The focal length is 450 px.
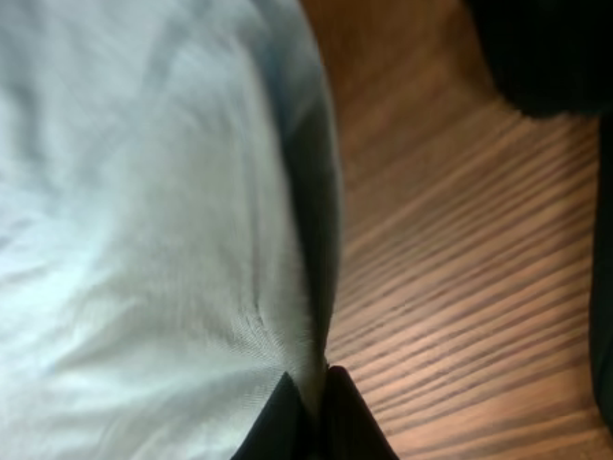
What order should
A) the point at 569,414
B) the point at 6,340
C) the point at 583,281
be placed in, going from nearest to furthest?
the point at 583,281, the point at 569,414, the point at 6,340

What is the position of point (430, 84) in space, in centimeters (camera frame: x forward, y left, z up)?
(16.3, -4.6, 5.4)

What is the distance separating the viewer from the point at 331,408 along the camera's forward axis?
0.072 metres

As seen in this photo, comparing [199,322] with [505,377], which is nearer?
[505,377]

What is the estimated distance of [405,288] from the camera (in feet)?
0.672

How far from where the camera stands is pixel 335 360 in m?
0.238

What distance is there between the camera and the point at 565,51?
13.2 cm

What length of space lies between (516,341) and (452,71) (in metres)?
0.122

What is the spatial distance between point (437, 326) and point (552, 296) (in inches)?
2.02

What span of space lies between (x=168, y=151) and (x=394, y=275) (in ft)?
0.396

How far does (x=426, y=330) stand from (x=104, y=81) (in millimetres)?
193

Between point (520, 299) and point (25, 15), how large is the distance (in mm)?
259

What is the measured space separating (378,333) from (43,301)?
229 mm

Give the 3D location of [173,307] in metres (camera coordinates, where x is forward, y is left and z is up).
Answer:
(0.253, 0.075, -0.044)

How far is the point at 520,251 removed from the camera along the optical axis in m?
0.180

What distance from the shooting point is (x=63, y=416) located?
1.175 ft

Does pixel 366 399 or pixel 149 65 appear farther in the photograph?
pixel 366 399

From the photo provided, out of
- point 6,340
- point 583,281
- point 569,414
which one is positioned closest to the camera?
point 583,281

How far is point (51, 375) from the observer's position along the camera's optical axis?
0.339 m

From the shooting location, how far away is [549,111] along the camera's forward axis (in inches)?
5.55

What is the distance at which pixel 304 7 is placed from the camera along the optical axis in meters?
0.164

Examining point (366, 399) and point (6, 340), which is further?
point (6, 340)

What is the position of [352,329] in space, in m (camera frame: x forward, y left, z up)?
(0.225, -0.023, -0.050)
